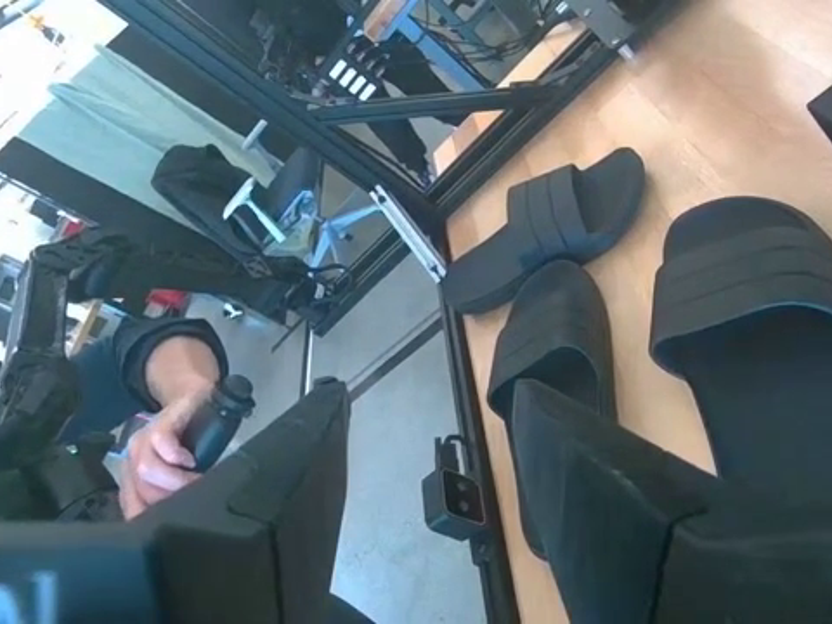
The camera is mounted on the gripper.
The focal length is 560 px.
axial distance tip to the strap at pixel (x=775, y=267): 0.22 m
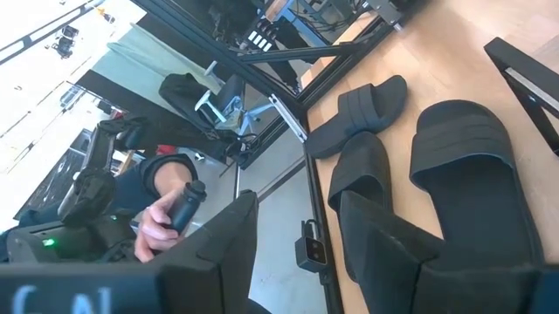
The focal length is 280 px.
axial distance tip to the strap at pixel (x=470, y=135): 0.22 m
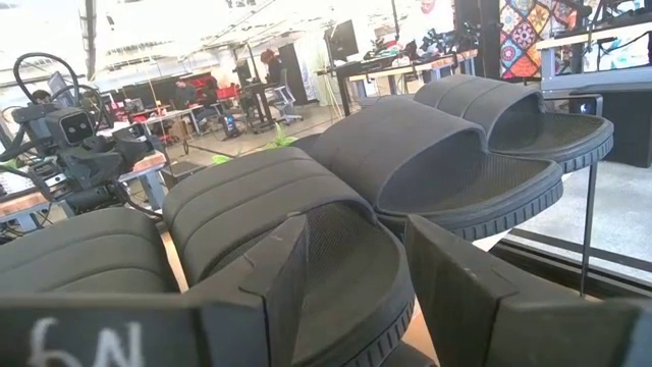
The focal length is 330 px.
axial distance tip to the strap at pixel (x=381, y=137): 0.11 m
